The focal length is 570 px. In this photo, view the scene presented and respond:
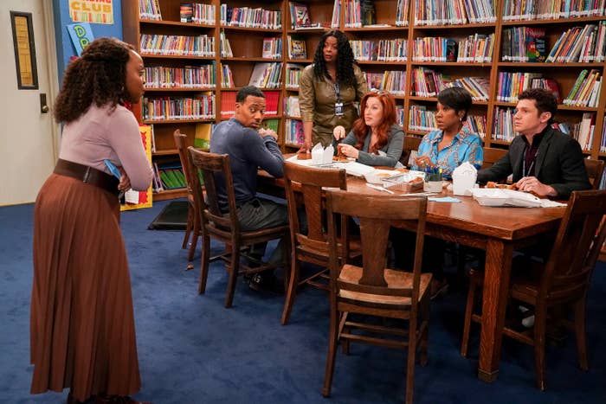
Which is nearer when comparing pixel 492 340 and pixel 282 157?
pixel 492 340

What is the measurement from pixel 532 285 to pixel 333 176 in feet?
3.32

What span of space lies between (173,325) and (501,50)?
11.2 ft

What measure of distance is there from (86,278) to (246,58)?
445 cm

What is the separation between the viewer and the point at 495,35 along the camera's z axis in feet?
15.2

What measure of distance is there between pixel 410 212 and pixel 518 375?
1.11 metres

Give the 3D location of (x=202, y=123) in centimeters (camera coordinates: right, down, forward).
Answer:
(-107, -83, 600)

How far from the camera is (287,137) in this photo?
6570mm

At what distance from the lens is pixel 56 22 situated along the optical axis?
16.9 ft

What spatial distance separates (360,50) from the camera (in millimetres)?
5684

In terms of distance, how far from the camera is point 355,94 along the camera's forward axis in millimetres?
4809

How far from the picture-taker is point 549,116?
3.07 meters

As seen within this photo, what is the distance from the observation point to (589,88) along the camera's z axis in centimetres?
421

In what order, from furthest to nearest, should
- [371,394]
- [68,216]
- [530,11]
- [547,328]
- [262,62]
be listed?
1. [262,62]
2. [530,11]
3. [547,328]
4. [371,394]
5. [68,216]

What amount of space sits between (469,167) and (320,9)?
4000 millimetres

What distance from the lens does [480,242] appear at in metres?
2.43

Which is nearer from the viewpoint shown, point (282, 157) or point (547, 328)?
point (547, 328)

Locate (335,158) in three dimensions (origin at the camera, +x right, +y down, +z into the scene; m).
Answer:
(0.22, -0.29, 3.79)

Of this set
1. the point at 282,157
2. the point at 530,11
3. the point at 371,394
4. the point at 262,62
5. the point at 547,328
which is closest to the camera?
the point at 371,394

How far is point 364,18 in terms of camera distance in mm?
5605

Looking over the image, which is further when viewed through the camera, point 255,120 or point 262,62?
point 262,62

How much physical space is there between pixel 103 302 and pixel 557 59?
380cm

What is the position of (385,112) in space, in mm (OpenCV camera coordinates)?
(551, -600, 3785)
